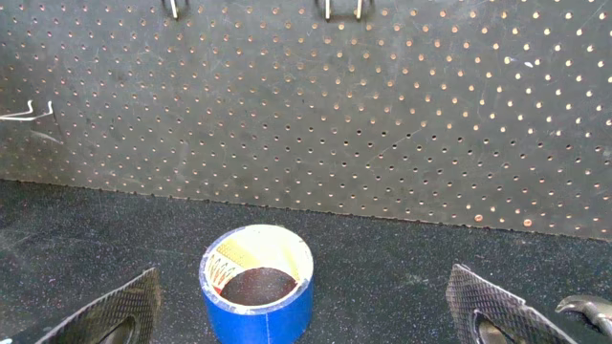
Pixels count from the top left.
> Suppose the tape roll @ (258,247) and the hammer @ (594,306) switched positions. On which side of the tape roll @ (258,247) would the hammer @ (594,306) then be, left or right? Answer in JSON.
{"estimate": "left"}
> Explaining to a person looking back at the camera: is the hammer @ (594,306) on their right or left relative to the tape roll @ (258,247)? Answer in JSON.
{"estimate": "left"}
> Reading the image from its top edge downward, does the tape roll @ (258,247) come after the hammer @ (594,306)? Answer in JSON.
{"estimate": "no"}
